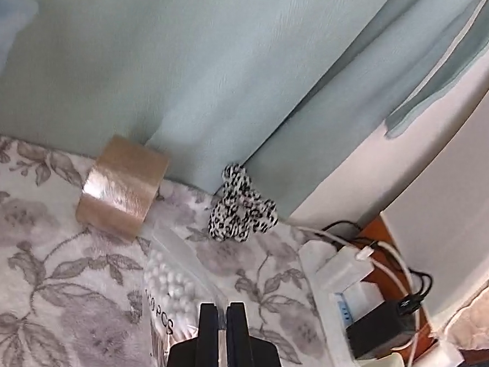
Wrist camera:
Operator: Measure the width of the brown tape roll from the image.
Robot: The estimated width of the brown tape roll is 56 millimeters.
